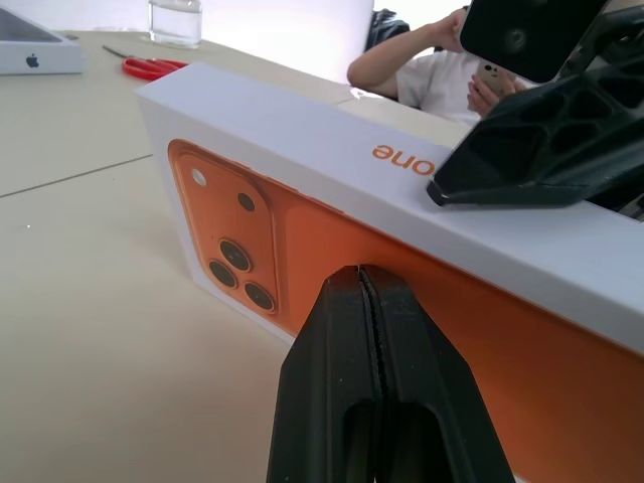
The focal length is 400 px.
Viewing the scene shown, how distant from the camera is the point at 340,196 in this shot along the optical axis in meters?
0.097

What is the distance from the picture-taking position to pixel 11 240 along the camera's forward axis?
180mm

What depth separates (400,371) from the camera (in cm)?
6.0

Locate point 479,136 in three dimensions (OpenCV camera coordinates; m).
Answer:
(0.036, -0.025, 0.089)

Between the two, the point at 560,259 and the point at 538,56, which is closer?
the point at 560,259

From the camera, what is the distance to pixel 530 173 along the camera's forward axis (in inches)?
3.19

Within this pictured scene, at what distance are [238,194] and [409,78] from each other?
1026 mm

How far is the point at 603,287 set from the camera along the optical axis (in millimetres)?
74

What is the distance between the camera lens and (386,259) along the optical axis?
9.8 centimetres

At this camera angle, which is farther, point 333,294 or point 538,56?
point 538,56

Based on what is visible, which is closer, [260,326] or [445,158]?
[445,158]

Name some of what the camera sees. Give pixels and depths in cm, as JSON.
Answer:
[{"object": "person", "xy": [423, 71], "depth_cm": 101.5}]

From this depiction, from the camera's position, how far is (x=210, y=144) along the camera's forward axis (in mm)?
115

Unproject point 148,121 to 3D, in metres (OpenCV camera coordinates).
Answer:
(-0.055, -0.039, 0.125)

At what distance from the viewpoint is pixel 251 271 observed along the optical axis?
144mm

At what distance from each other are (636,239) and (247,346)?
0.422ft

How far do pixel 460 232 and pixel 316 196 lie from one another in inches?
1.48

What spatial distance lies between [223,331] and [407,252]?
97 millimetres
